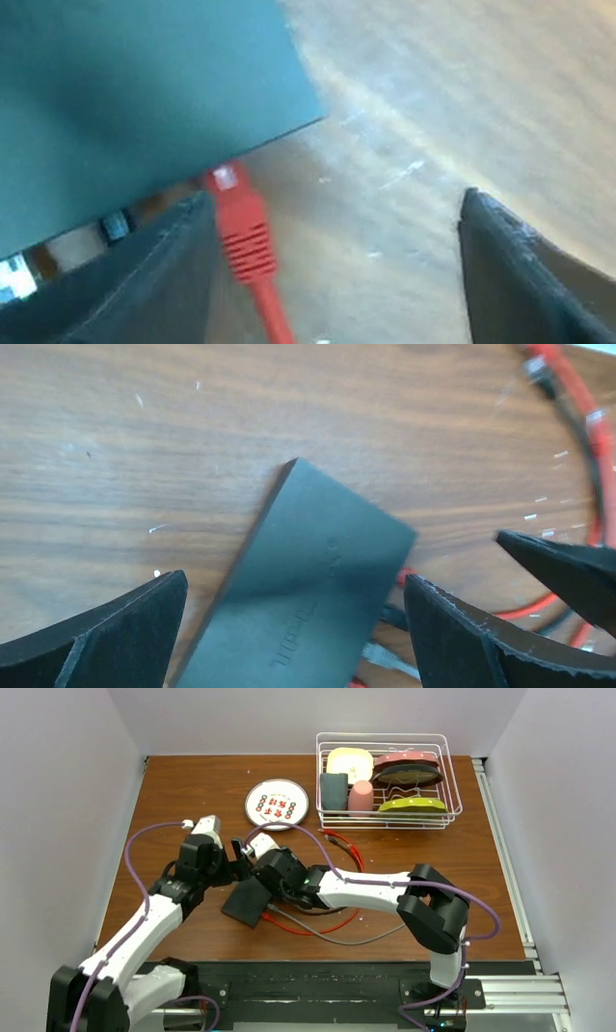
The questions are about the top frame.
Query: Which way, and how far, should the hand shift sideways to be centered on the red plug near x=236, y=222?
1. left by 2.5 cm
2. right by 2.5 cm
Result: 1.
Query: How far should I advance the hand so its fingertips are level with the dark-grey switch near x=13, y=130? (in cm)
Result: 2.1 cm
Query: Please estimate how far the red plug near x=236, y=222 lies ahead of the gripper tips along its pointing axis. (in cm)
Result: 1.7 cm
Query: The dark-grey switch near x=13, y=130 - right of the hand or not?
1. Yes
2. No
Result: 2.
